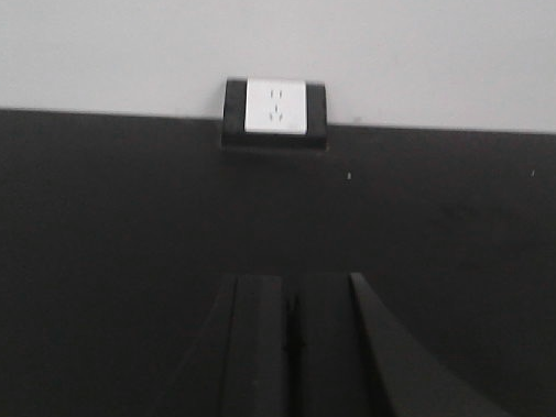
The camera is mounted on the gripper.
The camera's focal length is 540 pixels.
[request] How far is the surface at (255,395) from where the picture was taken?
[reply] 3.3 inches
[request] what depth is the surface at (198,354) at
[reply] 3.7 inches
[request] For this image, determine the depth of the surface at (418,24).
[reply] 29.5 inches
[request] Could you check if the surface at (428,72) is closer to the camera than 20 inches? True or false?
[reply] false
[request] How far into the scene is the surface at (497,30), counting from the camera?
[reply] 29.8 inches
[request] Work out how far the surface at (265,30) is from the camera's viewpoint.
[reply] 29.5 inches
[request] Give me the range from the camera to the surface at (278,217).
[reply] 24.8 inches
